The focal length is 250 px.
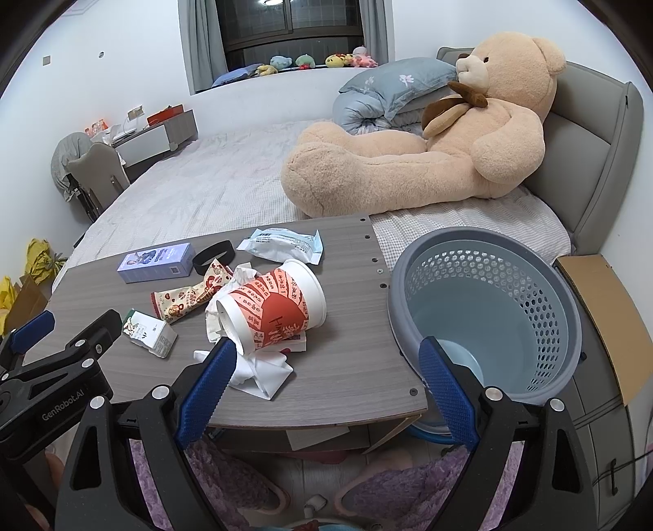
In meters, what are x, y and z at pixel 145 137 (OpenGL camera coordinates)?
(-1.151, 0.893, -1.078)

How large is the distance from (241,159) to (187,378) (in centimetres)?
112.4

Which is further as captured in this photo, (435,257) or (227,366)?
(435,257)

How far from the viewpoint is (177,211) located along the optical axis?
69.7 cm

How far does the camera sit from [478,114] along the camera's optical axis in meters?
0.548

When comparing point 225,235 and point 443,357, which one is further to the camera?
point 225,235

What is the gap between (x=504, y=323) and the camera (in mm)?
352

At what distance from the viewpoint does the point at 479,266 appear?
1.152 ft

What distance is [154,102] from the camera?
1197 millimetres

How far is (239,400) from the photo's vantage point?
21.0 centimetres

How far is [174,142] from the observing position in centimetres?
120.6

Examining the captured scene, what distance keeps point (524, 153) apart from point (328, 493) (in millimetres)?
1061

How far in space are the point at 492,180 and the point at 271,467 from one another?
1016 mm

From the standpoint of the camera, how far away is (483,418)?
60mm

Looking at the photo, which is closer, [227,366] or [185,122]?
[227,366]

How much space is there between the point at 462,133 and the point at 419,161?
0.756 feet

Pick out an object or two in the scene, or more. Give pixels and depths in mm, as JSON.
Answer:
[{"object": "tipped red-and-white paper cup", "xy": [277, 306], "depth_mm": 198}, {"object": "white tissue", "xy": [261, 372], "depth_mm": 200}, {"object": "pale blue plastic packet", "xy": [282, 242], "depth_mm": 316}, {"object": "small milk carton", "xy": [150, 333], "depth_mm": 233}, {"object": "red-patterned snack wrapper", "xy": [188, 297], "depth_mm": 279}, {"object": "grey perforated bin", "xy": [489, 310], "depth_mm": 373}]

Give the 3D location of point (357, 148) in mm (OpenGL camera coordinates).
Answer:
(91, 401, -698)
